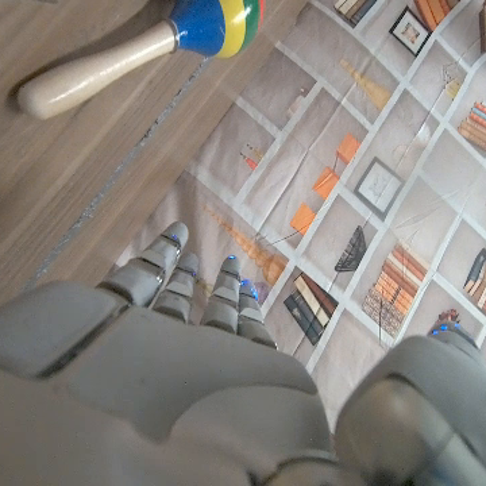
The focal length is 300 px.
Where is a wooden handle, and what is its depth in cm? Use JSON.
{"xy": [61, 88], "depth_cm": 15.2}
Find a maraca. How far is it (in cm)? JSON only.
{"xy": [208, 27], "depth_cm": 20.1}
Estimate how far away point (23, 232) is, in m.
0.223
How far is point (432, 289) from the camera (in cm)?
69.9
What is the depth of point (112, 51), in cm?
16.9
